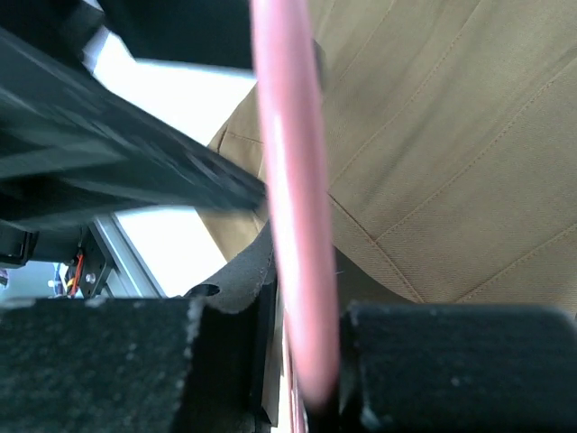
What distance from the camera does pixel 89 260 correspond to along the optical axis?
0.482 m

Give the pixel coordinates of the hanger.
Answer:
[288, 180]

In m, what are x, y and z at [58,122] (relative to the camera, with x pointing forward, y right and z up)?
(0.085, -0.056, 0.019)

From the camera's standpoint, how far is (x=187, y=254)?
0.368 meters

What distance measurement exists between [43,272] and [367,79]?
1.572 feet

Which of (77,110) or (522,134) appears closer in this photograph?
(77,110)

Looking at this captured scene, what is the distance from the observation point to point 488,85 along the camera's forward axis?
0.693 ft

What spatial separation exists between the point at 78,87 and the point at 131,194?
0.102 feet

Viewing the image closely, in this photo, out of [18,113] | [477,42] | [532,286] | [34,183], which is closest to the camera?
[18,113]

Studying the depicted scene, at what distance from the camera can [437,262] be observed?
0.202 meters

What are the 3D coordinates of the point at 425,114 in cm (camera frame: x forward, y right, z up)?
(23.1, 8.6, 5.8)

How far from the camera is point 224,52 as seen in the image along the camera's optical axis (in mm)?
133

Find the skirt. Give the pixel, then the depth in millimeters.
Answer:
(451, 135), 217 millimeters

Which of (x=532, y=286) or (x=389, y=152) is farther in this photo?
(x=389, y=152)

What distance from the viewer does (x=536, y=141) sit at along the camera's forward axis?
18.8 centimetres

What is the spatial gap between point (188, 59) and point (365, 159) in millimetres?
146

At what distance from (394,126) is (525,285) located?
12.5 centimetres

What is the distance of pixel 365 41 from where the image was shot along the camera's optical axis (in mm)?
277

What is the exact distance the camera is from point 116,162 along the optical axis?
94 mm
